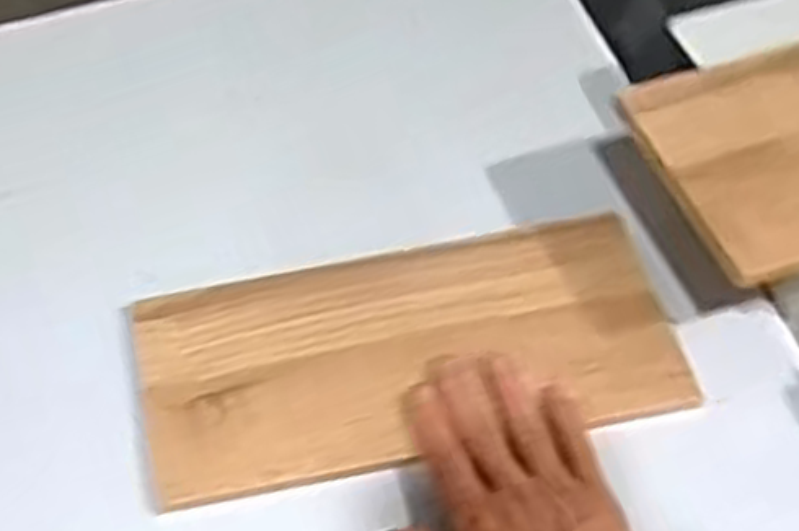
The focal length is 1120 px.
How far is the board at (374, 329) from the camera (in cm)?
65.1
